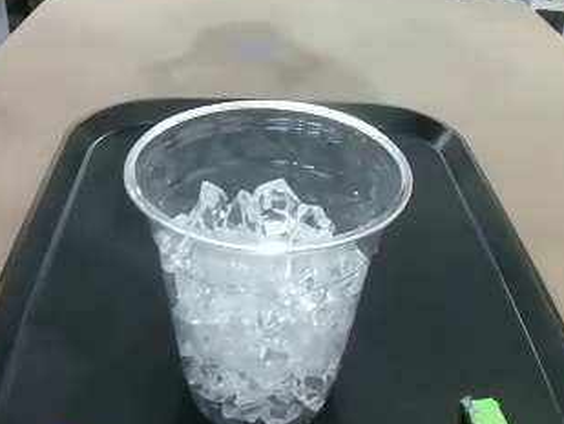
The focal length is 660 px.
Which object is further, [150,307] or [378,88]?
[378,88]

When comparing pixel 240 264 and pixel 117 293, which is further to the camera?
pixel 117 293

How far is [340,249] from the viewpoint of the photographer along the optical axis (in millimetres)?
195

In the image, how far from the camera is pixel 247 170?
254mm

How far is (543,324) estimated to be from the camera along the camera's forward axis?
0.296 m

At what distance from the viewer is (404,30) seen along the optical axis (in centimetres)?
65.0

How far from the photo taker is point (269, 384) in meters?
0.226

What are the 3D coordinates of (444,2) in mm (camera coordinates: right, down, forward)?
(194, -249, 746)

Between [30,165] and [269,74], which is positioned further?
[269,74]

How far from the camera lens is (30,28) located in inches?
24.83

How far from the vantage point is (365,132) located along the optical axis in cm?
23.3

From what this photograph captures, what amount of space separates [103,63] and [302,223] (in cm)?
37.2

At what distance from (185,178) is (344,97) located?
0.294 m

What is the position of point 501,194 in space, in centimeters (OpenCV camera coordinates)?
(14.0, -1.1, 40.8)

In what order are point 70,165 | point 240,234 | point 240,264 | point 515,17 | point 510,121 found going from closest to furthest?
point 240,264 → point 240,234 → point 70,165 → point 510,121 → point 515,17

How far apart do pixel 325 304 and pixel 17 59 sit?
1.517ft

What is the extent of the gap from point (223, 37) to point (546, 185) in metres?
0.336

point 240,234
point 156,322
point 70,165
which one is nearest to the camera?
point 240,234

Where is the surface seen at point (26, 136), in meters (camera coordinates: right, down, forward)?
(-0.181, -0.054, 0.443)

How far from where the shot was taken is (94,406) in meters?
0.258

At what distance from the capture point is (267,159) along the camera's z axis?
25.4 cm

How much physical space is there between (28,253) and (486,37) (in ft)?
1.713
